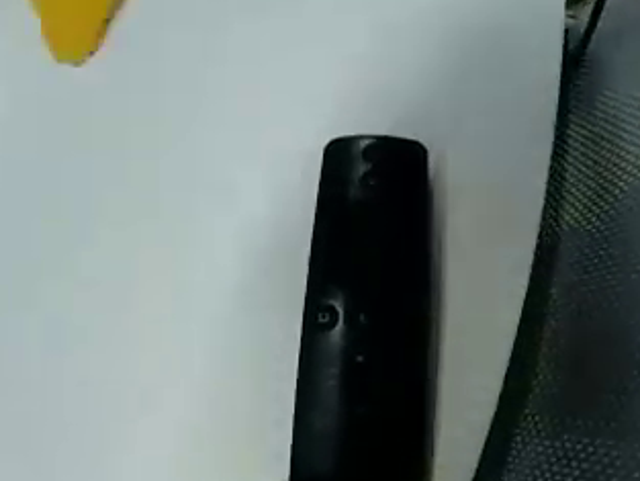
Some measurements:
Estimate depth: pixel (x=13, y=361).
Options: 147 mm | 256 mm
147 mm
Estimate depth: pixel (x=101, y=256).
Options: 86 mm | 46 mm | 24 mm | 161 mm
161 mm
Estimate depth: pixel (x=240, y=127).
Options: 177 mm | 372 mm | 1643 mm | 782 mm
177 mm
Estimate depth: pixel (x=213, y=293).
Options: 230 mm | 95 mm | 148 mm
148 mm
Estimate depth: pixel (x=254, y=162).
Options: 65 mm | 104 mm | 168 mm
168 mm
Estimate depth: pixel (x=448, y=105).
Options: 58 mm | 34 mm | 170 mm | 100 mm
170 mm
